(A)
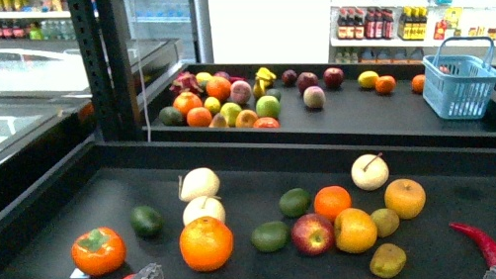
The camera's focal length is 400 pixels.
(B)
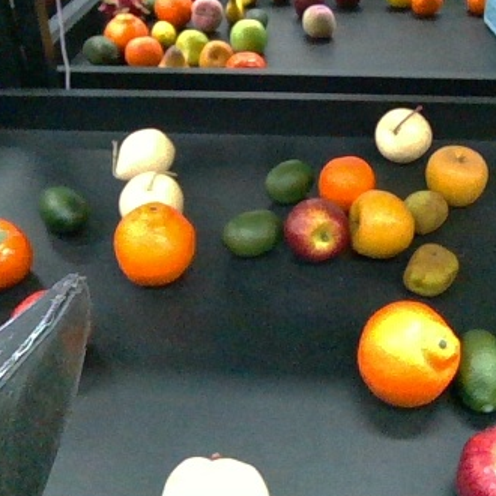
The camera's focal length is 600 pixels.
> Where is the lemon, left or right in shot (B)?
right
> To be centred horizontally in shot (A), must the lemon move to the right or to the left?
left
